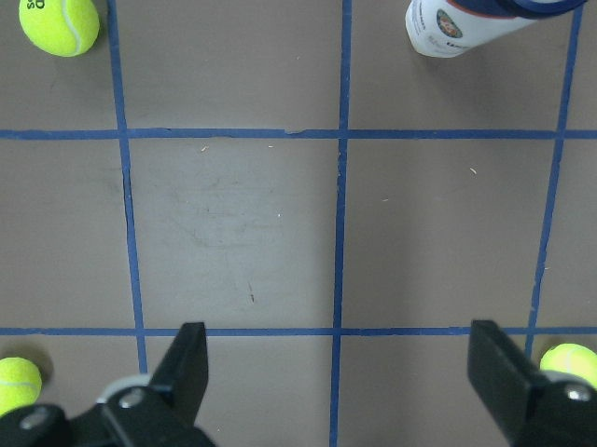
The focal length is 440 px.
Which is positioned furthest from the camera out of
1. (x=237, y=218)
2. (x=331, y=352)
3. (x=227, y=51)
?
(x=331, y=352)

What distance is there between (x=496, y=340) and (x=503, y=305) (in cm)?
44.3

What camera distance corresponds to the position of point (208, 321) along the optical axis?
0.523m

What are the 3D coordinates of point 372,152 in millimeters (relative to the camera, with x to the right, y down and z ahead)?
(72, -76, 476)

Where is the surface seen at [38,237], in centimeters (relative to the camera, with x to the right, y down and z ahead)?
(-30.3, 1.7, 49.3)

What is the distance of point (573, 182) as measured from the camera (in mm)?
489

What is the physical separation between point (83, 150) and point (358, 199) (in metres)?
0.304

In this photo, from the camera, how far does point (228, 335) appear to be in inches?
20.79

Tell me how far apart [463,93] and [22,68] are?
46.0 centimetres

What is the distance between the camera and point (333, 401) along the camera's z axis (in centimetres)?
55.2

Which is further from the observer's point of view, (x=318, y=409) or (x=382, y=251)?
(x=318, y=409)

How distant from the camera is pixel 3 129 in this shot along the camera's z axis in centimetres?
46.4

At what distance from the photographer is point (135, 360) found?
53.4cm

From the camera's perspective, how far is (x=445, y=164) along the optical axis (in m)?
0.481

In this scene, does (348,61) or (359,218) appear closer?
(348,61)

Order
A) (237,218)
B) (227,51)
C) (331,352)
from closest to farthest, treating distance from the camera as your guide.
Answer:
1. (227,51)
2. (237,218)
3. (331,352)

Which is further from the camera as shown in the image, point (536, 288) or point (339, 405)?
point (339, 405)

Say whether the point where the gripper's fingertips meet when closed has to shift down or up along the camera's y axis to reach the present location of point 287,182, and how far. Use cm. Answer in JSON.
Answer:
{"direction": "up", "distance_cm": 8.3}

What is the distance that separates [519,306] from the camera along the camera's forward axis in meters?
0.525

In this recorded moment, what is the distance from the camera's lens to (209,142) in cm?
47.1

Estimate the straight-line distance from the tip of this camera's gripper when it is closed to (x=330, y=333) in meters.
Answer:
0.383

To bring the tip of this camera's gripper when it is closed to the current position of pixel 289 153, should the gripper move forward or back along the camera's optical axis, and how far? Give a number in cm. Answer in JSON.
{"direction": "forward", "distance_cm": 31.6}

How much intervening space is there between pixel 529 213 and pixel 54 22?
518 millimetres

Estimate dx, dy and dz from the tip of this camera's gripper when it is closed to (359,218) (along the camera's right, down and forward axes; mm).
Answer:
(49, -43, 335)

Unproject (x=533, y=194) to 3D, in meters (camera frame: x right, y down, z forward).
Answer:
(0.255, -0.031, 0.491)

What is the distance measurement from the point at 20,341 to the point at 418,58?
564 millimetres

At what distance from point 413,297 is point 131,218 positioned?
338 mm
